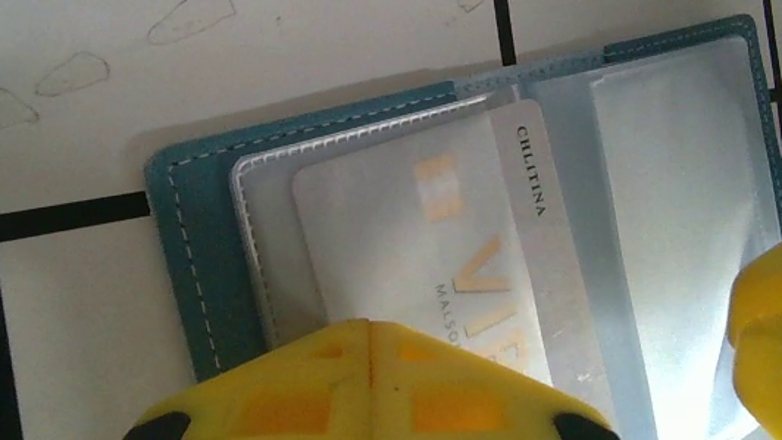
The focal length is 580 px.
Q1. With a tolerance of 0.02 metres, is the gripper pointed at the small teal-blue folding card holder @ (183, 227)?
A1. No

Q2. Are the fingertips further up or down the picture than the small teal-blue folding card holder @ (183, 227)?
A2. Down

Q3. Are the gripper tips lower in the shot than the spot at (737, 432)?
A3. No

